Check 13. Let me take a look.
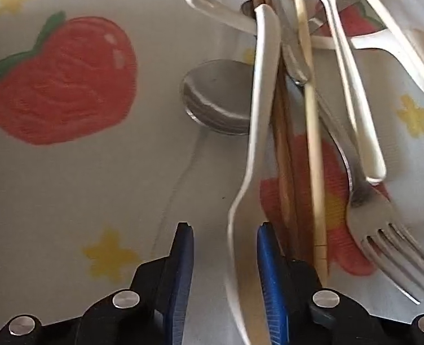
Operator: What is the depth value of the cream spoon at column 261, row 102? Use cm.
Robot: ~14.0 cm.
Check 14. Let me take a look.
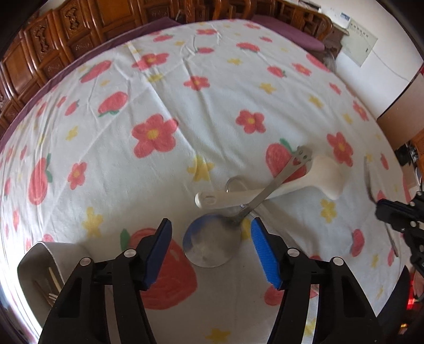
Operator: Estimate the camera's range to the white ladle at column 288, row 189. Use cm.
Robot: ~14.3 cm.
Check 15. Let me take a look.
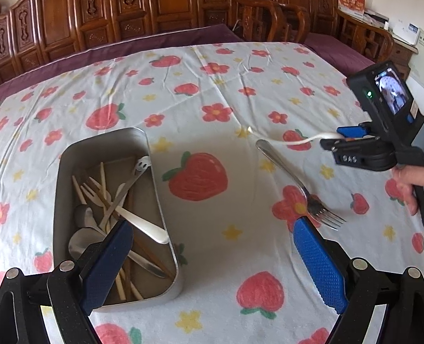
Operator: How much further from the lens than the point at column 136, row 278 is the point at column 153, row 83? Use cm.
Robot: ~23.6 cm.
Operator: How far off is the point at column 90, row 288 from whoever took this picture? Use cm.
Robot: ~6.6 cm.
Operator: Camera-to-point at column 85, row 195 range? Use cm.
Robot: ~25.1 cm.
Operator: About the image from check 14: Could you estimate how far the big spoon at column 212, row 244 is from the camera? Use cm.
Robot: ~13.2 cm.
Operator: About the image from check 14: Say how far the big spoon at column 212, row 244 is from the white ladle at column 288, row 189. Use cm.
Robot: ~8.6 cm.
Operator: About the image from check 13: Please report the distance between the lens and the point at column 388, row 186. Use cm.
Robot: ~15.3 cm.
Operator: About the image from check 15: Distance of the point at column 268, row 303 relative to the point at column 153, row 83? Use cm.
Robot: ~45.3 cm.
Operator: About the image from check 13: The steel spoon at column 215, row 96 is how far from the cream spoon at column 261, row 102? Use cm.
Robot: ~2.1 cm.
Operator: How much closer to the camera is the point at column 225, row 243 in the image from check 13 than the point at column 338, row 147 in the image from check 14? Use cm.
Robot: 3.5 cm.
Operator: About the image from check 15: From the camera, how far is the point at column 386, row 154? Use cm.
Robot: ~16.8 cm.
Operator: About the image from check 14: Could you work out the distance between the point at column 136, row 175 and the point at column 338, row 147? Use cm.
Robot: ~25.4 cm.
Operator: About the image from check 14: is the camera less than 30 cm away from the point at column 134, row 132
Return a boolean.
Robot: True
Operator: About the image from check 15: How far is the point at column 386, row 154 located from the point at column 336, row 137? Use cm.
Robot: ~13.8 cm.
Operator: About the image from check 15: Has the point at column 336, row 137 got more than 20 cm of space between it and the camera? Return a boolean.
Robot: True
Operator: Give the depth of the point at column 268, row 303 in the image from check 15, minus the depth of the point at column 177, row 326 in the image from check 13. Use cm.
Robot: 10.5 cm.
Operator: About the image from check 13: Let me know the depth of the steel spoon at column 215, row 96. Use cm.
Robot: ~15.0 cm.
